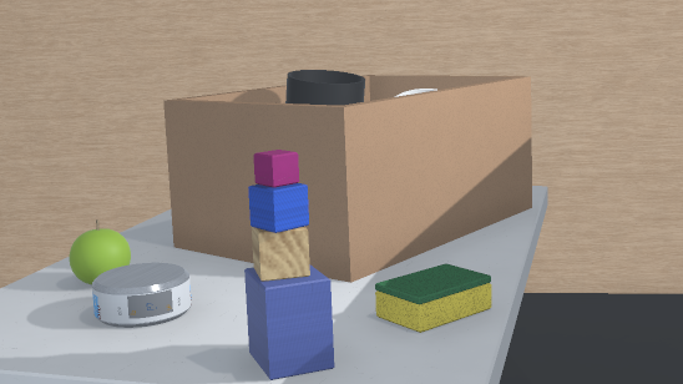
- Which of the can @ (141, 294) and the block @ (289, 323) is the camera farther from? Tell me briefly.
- The can.
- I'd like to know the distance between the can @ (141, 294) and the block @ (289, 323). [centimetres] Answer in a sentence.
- That's roughly 17.5 centimeters.
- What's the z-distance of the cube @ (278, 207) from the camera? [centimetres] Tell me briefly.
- Roughly 61.9 centimeters from the viewpoint.
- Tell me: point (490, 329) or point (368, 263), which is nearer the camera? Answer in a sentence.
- It's point (490, 329).
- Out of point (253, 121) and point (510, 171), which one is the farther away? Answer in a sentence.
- Point (510, 171) is deeper.
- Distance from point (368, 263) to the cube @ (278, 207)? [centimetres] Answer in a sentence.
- My estimate is 26.8 centimeters.
